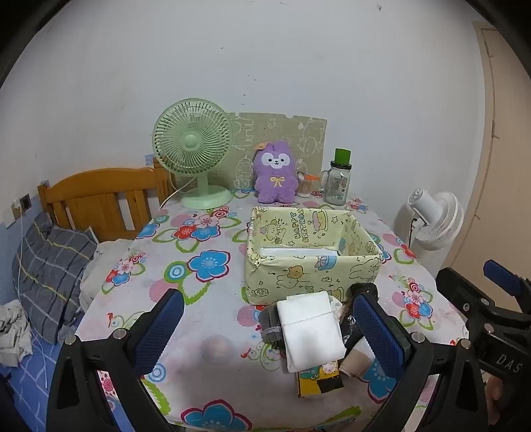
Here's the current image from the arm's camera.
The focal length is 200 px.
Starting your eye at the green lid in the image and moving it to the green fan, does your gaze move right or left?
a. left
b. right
a.
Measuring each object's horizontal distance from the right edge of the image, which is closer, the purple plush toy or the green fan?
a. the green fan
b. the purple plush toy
b.
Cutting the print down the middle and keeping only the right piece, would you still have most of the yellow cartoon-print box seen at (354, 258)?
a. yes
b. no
a.
